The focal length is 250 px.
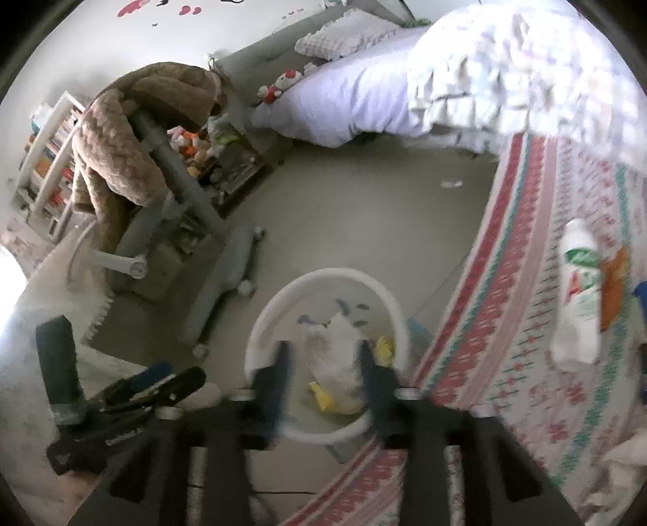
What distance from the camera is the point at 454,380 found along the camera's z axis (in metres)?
0.149

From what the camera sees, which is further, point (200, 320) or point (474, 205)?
point (200, 320)

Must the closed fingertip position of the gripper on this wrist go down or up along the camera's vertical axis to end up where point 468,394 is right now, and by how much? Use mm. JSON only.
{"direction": "down", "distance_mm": 39}

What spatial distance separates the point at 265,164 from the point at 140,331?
53.34 inches

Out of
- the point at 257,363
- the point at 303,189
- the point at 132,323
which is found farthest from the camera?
the point at 132,323

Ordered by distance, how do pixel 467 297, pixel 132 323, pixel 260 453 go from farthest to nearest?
1. pixel 132 323
2. pixel 260 453
3. pixel 467 297

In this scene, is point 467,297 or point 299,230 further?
point 299,230

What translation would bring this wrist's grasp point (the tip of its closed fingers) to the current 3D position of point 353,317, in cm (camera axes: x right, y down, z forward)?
(3.9, 1.2, 22.9)

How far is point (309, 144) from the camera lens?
1356mm

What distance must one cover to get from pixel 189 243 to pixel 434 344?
1.559 meters

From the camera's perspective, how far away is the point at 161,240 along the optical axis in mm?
751

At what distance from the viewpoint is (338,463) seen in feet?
1.379

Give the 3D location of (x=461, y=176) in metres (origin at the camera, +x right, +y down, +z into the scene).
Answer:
(0.411, -0.327, 0.621)

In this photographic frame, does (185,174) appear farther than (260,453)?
Yes

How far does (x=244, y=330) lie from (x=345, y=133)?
0.745m

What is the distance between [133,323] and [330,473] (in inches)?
61.60

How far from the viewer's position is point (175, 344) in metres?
0.964

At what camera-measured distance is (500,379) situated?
131 millimetres

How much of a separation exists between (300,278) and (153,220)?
0.637 meters

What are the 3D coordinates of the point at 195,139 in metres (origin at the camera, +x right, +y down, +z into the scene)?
(-0.738, -0.826, 1.104)

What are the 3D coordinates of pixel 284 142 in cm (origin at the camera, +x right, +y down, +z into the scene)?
(-27.1, -94.2, 145.2)

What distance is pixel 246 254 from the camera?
892 mm

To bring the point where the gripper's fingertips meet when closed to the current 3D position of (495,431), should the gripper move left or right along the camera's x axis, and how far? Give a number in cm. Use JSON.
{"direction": "right", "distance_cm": 5.5}

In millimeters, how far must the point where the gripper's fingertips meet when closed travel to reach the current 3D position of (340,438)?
108

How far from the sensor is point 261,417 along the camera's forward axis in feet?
0.249

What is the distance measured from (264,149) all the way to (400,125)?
1155 millimetres

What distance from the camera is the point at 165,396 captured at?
0.138 m
